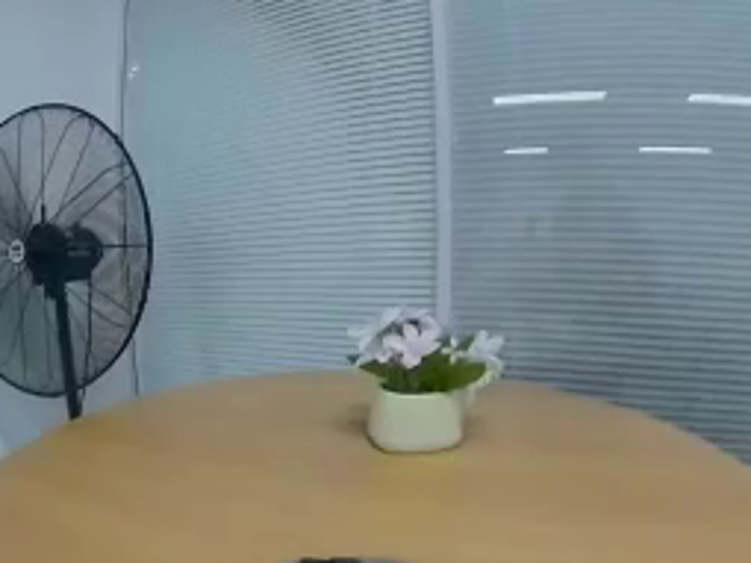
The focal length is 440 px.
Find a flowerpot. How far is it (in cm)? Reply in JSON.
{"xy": [413, 425], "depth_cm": 54.7}
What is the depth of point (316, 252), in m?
1.150
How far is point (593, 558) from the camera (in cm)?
31.9
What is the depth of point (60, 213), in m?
1.093
